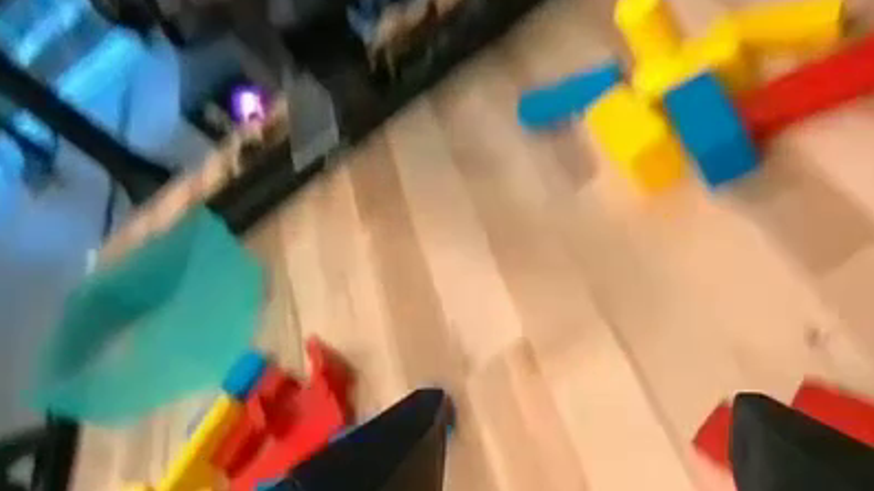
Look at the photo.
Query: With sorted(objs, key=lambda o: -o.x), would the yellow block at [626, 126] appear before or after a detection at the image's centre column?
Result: before
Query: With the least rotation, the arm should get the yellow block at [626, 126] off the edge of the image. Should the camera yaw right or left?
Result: left
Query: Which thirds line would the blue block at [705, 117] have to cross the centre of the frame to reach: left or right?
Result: left
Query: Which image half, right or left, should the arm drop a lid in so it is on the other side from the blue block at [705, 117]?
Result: left
